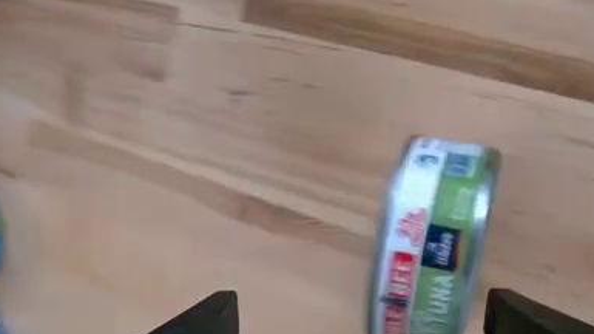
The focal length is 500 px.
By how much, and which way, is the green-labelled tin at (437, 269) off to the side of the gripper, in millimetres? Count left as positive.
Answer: -26
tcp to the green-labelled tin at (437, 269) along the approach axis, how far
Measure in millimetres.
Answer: 48
